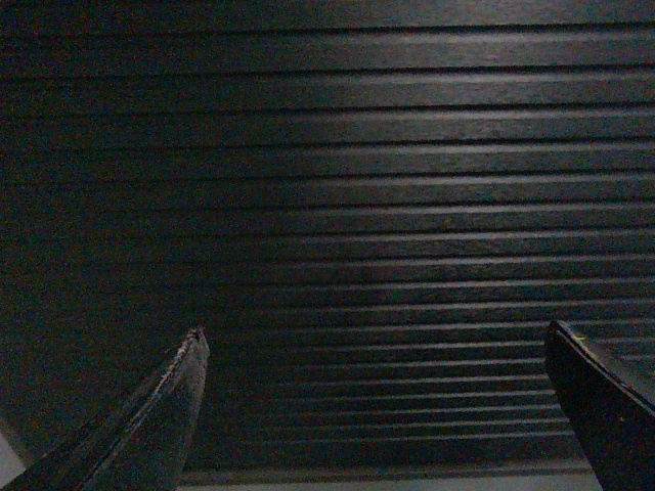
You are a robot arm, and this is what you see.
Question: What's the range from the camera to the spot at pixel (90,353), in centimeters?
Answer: 35.1

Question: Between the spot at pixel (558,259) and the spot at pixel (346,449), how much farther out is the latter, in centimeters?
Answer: 12.5

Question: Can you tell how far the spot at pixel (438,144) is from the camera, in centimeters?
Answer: 27.4

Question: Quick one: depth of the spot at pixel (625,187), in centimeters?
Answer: 29.0

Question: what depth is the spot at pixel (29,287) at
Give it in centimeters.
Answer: 31.7

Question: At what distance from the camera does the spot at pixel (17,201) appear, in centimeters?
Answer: 28.2

